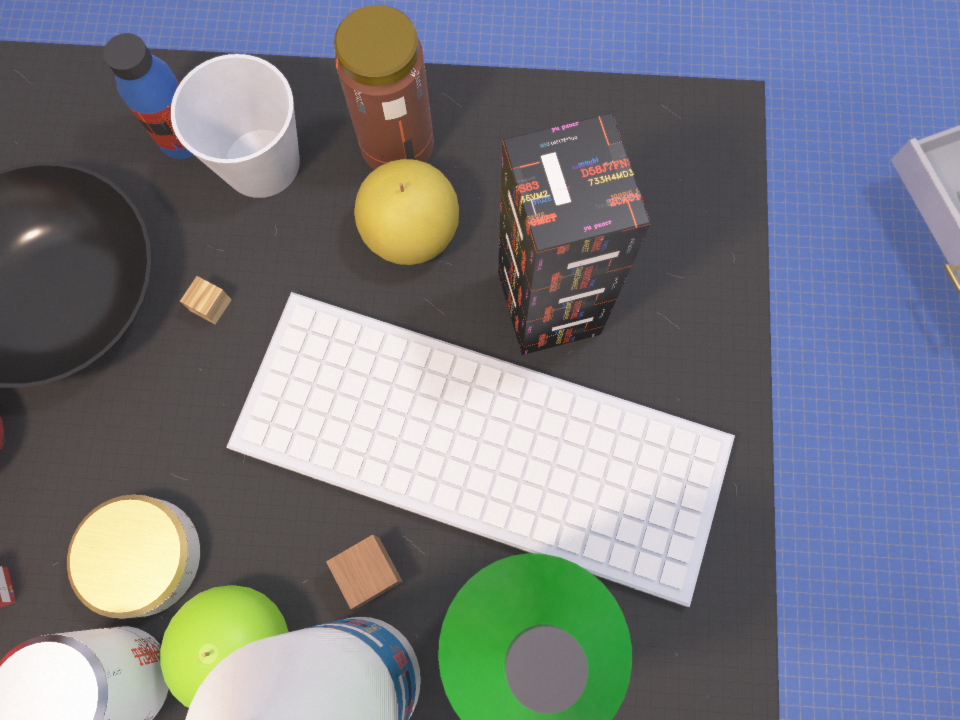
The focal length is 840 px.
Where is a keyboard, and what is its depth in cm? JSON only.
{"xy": [486, 446], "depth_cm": 62.3}
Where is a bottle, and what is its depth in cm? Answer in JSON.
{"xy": [535, 647], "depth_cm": 30.8}
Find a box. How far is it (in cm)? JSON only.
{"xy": [567, 230], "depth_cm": 45.7}
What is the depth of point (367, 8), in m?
0.573
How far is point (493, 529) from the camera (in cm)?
61.1
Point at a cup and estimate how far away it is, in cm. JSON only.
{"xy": [239, 123], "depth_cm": 69.4}
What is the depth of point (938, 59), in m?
1.795
